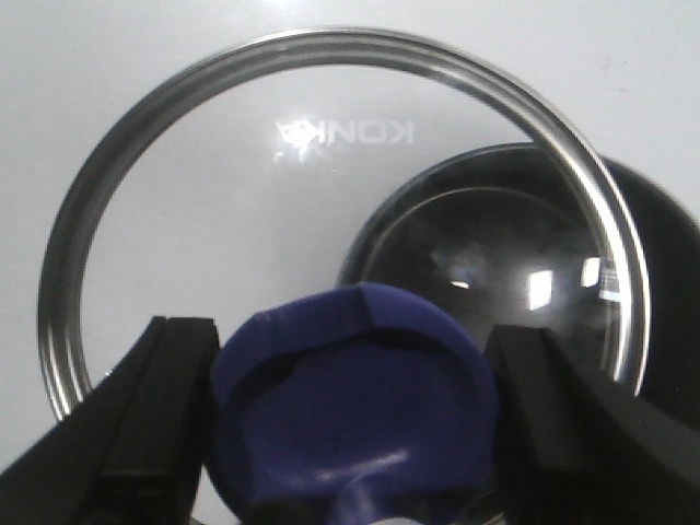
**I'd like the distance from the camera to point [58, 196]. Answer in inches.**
Close to 12.5 inches.

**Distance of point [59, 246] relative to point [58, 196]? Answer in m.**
It comes to 0.188 meters.

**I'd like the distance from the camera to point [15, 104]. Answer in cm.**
About 31.8 centimeters.

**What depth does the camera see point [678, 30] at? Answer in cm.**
Estimated at 30.7 centimeters.

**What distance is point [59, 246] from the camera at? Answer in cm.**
The depth is 15.5 centimeters.

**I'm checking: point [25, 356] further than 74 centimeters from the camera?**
Nope.

